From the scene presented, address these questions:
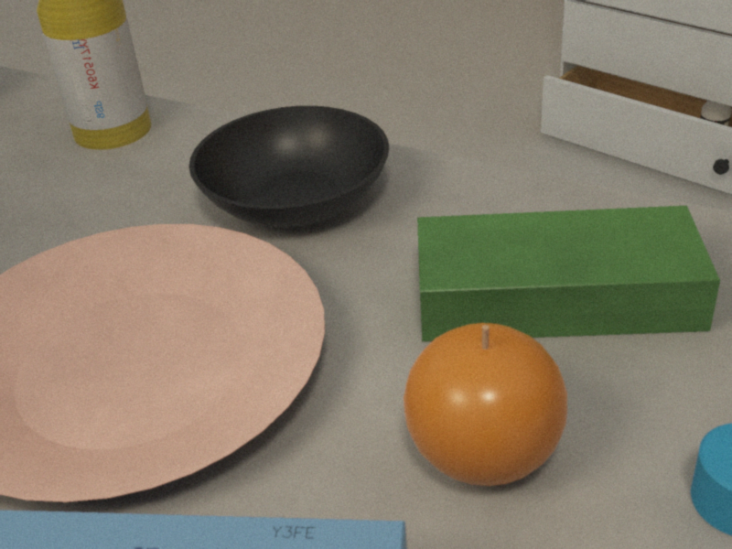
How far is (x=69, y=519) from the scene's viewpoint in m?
0.331

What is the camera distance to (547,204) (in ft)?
1.763

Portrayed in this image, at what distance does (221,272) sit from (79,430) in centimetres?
11.4

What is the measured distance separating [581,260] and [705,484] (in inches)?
5.01

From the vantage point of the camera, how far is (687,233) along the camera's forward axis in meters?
0.453

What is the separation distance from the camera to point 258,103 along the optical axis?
2.105 m

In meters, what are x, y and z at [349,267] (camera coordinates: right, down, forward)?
(-0.009, -0.004, 0.503)

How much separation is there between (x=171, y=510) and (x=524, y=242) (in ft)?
0.671

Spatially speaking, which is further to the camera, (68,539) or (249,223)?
(249,223)

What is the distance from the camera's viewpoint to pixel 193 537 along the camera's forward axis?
0.321 meters

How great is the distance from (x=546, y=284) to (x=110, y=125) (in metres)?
0.325

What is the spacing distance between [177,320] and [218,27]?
6.957ft

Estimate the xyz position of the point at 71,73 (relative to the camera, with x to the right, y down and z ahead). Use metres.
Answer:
(-0.184, -0.126, 0.593)

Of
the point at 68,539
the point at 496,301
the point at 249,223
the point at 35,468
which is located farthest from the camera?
the point at 249,223

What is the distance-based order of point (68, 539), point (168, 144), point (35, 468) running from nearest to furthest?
point (68, 539) < point (35, 468) < point (168, 144)

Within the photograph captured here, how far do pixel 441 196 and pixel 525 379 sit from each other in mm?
219

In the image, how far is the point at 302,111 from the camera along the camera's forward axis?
582 millimetres

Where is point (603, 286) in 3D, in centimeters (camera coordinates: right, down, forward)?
(10.8, 0.6, 42.9)

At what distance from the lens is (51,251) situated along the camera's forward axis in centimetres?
50.0

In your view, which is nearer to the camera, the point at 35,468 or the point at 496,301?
the point at 35,468

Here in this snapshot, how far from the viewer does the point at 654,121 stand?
171.2 cm

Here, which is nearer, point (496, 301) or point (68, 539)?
point (68, 539)

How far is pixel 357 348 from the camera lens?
45.2 cm
